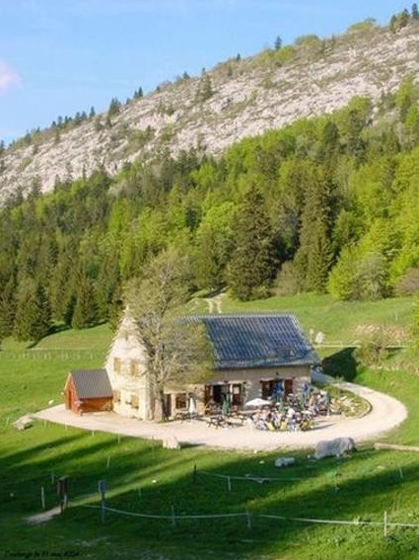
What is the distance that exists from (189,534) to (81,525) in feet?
18.2

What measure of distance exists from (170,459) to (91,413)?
20.1m

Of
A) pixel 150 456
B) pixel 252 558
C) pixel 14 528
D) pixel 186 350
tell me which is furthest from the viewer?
pixel 186 350

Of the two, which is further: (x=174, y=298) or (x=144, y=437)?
(x=174, y=298)

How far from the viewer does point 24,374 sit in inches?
3087

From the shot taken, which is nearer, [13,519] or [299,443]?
[13,519]

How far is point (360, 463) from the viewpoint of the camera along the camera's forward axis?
32380mm

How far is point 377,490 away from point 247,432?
64.0ft

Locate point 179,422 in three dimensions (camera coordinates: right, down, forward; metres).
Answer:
(-1.96, 9.40, 51.32)

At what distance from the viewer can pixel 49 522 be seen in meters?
29.7

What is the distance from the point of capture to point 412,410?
47618mm

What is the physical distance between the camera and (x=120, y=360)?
6003cm

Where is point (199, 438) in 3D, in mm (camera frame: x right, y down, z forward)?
(-567, 9073, 44605)

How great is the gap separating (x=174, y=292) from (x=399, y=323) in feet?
87.3

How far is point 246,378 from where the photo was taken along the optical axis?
5681cm

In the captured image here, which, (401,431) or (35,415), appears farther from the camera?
(35,415)

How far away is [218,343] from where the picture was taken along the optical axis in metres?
57.8

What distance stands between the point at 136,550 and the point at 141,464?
15421 millimetres

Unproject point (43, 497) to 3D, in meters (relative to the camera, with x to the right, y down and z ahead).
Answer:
(-7.27, 9.52, 34.02)

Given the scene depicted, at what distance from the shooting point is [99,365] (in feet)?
261

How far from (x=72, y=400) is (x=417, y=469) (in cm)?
3434

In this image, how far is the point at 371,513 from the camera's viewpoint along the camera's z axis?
24361 mm

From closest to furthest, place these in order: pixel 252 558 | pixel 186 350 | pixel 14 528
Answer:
1. pixel 252 558
2. pixel 14 528
3. pixel 186 350
